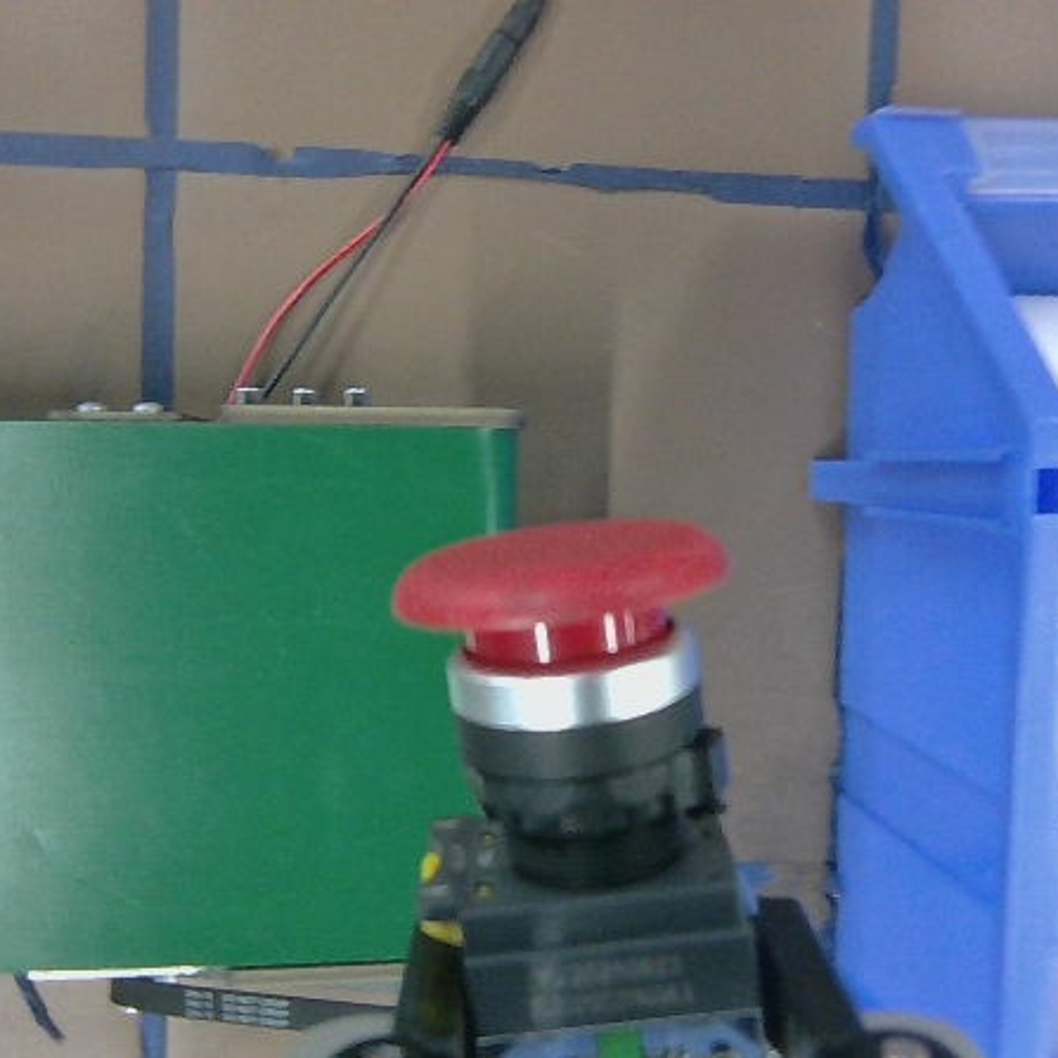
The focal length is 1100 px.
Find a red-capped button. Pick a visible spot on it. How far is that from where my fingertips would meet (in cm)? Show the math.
Where the fingertips would meet: pixel (608, 964), depth ≈ 16.0 cm
Red-capped button: pixel (566, 592), depth ≈ 13.1 cm
Ahead = object depth − fingertip depth = 13.1 − 16.0 = -2.9 cm
Right of the fingertips ≈ -0.7 cm
Down from the fingertips ≈ -5.5 cm
Total distance = √(ahead² + right² + down²) = √((-2.9)² + (-0.7)² + (-5.5)²) = 6.3 cm
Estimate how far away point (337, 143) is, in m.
0.354
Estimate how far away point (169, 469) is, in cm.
29.0
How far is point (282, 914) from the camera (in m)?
0.306
